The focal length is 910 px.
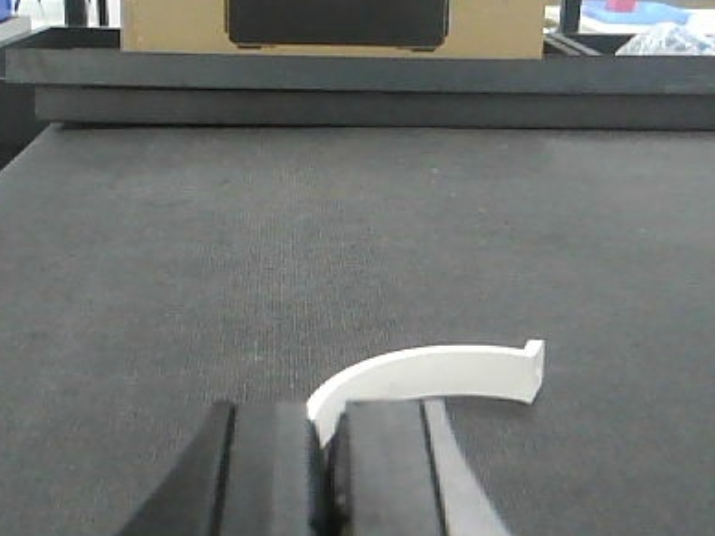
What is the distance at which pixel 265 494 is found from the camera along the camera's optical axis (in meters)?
0.091

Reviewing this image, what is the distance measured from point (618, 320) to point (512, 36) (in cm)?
50.5

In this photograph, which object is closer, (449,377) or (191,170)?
(449,377)

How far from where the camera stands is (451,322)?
1.771 feet

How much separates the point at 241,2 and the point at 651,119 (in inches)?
17.86

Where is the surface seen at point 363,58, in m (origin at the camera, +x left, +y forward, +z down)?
(-0.006, 0.938, -0.218)

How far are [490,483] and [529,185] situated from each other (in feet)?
1.436

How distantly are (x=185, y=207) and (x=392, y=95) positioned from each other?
327mm

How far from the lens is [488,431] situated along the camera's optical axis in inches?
17.17

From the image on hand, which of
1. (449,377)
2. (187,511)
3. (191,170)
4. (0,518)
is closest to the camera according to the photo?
(187,511)

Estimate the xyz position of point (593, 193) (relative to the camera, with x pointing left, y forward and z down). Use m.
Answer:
(-0.198, 0.777, -0.063)

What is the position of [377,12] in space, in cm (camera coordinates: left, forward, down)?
(-2.2, 94.9, -27.0)

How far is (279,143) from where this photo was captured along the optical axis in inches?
35.45

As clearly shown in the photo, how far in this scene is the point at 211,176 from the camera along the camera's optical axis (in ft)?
2.608

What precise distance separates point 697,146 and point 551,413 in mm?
571

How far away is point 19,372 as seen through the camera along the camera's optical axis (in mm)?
468

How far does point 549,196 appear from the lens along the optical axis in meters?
0.768

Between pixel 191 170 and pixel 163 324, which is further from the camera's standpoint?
pixel 191 170

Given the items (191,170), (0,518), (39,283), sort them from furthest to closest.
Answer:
(191,170)
(39,283)
(0,518)

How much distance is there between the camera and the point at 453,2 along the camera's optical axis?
95.4cm

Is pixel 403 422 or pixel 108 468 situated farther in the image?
pixel 108 468

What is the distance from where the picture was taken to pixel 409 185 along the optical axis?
785 millimetres

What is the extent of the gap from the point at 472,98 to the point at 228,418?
35.24 inches
